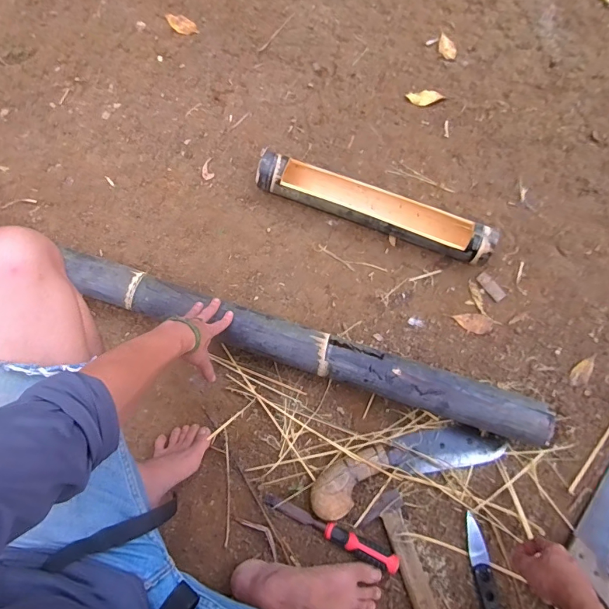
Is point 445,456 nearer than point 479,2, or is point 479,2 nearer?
point 445,456

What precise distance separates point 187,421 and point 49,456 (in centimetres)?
48.8

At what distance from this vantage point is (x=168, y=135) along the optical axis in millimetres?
960

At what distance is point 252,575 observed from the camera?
620 millimetres

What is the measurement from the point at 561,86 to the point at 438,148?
38.3cm

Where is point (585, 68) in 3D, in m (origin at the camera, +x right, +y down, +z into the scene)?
(0.706, -0.599, 1.125)

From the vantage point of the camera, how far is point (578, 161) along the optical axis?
1032mm

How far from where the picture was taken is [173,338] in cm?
52.2

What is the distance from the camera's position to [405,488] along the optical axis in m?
0.740

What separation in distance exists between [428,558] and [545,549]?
0.183 meters

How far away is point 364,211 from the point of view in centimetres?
91.9

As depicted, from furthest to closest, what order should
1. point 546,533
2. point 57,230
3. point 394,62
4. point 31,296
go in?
point 394,62
point 57,230
point 546,533
point 31,296

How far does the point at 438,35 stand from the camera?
1.122 m

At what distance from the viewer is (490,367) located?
84.5cm

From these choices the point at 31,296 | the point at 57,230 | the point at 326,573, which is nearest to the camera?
the point at 31,296

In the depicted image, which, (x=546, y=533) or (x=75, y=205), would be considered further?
(x=75, y=205)

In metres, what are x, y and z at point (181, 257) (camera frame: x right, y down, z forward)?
(-0.270, -0.101, 0.863)

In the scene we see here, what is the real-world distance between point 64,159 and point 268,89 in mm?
519

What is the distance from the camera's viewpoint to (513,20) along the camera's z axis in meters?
1.150

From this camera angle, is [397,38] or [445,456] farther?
[397,38]

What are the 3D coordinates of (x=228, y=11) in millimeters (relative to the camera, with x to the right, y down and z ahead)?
(-210, -785, 1096)

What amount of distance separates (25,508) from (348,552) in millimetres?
570

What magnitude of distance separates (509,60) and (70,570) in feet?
4.489
